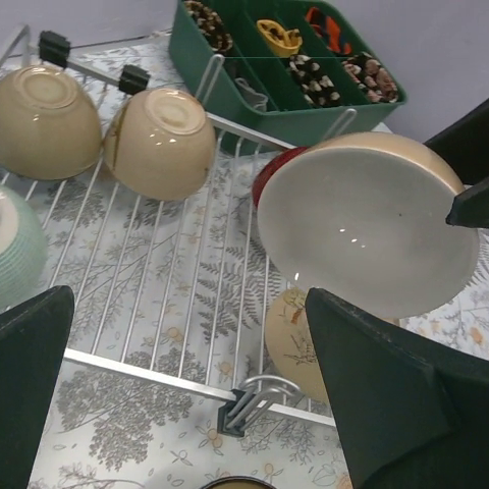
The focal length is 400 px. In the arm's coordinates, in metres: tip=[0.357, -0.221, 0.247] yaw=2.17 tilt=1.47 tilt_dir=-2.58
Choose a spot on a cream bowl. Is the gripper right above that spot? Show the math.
Cream bowl: at (350, 214)
Going straight down, the gripper lands at: (101, 412)
Offset right in the picture ≈ 0.100 m
Offset up in the picture ≈ 0.074 m
Picture right, in the arm's axes = (cos(yaw), sin(yaw)) = (cos(2.17), sin(2.17)) = (-0.564, 0.826)
Picture up, in the arm's axes = (-sin(yaw), cos(yaw)) = (-0.826, -0.564)
Move = offset right × picture right + offset up × picture up = 0.100 × (-0.564, 0.826) + 0.074 × (-0.826, -0.564) = (-0.118, 0.041) m
New position = tip + move = (0.357, -0.221) + (-0.118, 0.041) = (0.239, -0.180) m
Length of the move = √((-0.118)² + 0.041²) = 0.125 m
Lined up (within 0.02 m)? 0.125 ≥ 0.02, so no
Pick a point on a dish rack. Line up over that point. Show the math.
Dish rack: at (219, 257)
Going straight down, the gripper lands at: (101, 412)
Offset right in the picture ≈ 0.106 m
Offset up in the picture ≈ 0.168 m
Picture right, in the arm's axes = (cos(yaw), sin(yaw)) = (cos(2.17), sin(2.17)) = (-0.564, 0.826)
Picture up, in the arm's axes = (-sin(yaw), cos(yaw)) = (-0.826, -0.564)
Move = offset right × picture right + offset up × picture up = 0.106 × (-0.564, 0.826) + 0.168 × (-0.826, -0.564) = (-0.199, -0.007) m
New position = tip + move = (0.357, -0.221) + (-0.199, -0.007) = (0.158, -0.228) m
Length of the move = √((-0.199)² + (-0.007)²) = 0.199 m
Lined up already (within 0.02 m)? 0.199 ≥ 0.02, so no
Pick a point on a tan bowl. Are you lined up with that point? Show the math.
Tan bowl: at (41, 124)
Going straight down, the gripper lands at: (101, 412)
Offset right in the picture ≈ -0.091 m
Offset up in the picture ≈ 0.202 m
Picture right, in the arm's axes = (cos(yaw), sin(yaw)) = (cos(2.17), sin(2.17)) = (-0.564, 0.826)
Picture up, in the arm's axes = (-sin(yaw), cos(yaw)) = (-0.826, -0.564)
Move = offset right × picture right + offset up × picture up = -0.091 × (-0.564, 0.826) + 0.202 × (-0.826, -0.564) = (-0.116, -0.189) m
New position = tip + move = (0.357, -0.221) + (-0.116, -0.189) = (0.241, -0.410) m
Length of the move = √((-0.116)² + (-0.189)²) = 0.222 m
Lined up (within 0.02 m)? 0.222 ≥ 0.02, so no
